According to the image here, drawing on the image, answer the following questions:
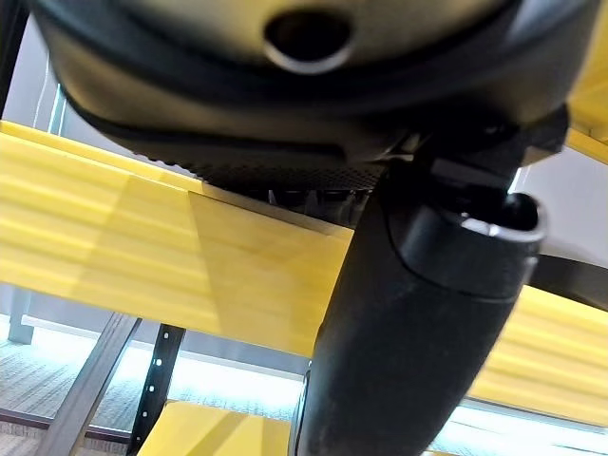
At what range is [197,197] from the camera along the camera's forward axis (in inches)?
4.10

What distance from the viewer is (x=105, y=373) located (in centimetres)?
32.8

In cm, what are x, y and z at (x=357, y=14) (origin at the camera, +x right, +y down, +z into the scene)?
(0.6, -3.2, 4.1)

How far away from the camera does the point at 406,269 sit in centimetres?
6.7

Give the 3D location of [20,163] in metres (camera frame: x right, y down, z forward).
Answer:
(-0.104, -0.027, 0.099)

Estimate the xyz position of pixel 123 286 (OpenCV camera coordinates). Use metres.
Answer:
(-0.074, 0.017, 0.110)

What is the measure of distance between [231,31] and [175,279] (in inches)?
3.61

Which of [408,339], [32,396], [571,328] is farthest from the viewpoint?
[32,396]

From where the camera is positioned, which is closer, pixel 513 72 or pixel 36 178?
pixel 513 72

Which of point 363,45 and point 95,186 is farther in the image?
point 95,186

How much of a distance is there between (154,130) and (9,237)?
0.314 feet

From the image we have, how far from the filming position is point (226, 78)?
4.8cm

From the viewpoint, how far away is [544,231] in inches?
2.42

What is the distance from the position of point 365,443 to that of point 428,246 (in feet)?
0.20

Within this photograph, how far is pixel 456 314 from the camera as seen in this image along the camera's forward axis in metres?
0.07

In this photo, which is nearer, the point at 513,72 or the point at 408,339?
the point at 513,72

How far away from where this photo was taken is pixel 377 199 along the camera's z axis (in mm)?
74

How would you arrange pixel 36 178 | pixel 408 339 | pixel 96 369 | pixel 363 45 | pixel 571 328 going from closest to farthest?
pixel 363 45 → pixel 408 339 → pixel 36 178 → pixel 571 328 → pixel 96 369

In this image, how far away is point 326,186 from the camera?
0.09 metres

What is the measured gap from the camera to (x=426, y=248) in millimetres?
64

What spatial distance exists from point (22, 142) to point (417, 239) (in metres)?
0.13
